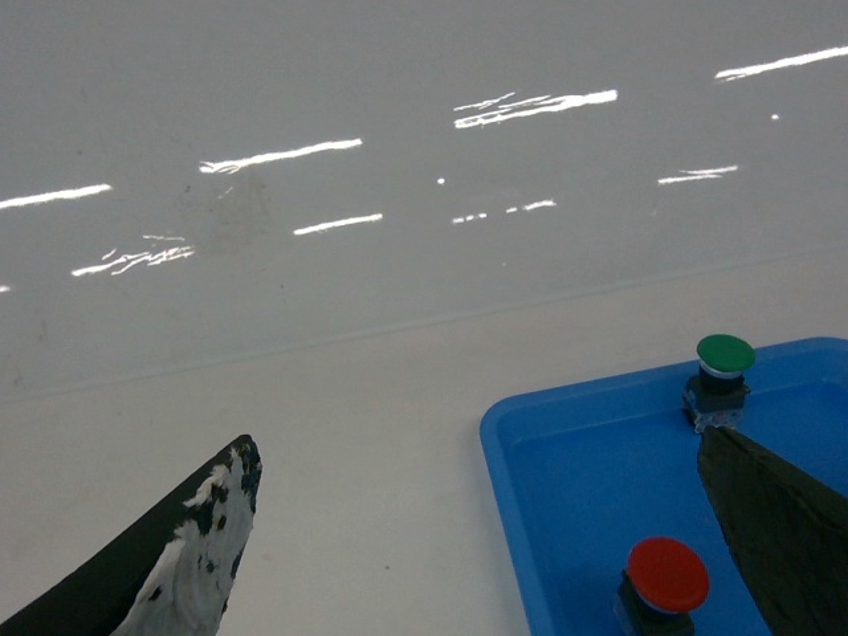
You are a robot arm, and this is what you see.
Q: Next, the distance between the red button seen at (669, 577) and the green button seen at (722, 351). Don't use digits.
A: nineteen centimetres
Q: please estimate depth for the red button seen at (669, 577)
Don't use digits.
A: twenty-seven centimetres
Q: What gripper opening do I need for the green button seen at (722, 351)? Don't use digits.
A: four centimetres
